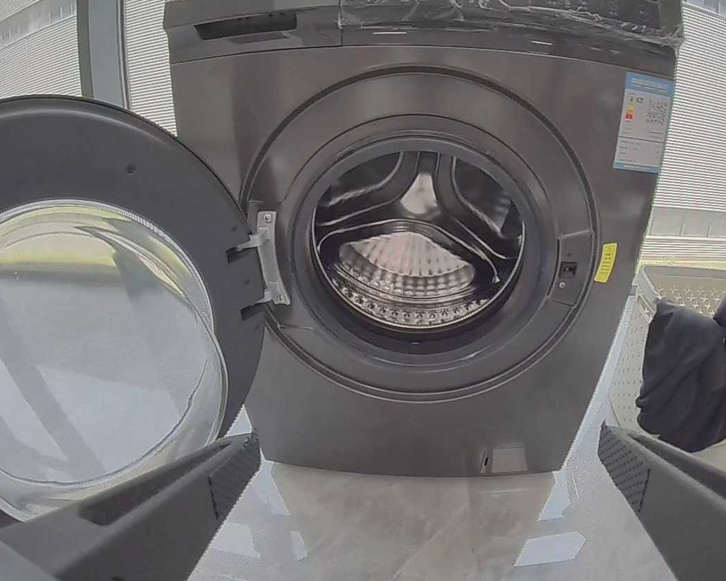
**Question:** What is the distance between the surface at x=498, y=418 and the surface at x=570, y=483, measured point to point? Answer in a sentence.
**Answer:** In the real scene, the surface at x=498, y=418 and the surface at x=570, y=483 are separated by 0.265 m, point to point.

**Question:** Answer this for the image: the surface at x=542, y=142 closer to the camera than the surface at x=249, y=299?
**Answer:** yes

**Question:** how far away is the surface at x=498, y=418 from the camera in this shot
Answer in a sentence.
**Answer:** The surface at x=498, y=418 has a depth from the camera of 0.544 m.

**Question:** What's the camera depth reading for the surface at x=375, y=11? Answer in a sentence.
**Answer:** Seen from the camera, the surface at x=375, y=11 lies at a depth of 0.292 m.

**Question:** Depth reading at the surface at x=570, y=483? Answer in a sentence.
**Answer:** From the lens, the surface at x=570, y=483 is about 0.603 m away.

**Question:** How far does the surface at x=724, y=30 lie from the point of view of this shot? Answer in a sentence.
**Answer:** Looking through the camera, the surface at x=724, y=30 is about 0.670 m away.

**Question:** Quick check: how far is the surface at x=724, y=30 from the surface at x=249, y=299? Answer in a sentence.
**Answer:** The surface at x=724, y=30 and the surface at x=249, y=299 are 1.673 m apart.

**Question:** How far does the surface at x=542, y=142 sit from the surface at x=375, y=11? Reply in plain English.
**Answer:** Straight-line distance, the surface at x=375, y=11 to the surface at x=542, y=142: 0.222 m.

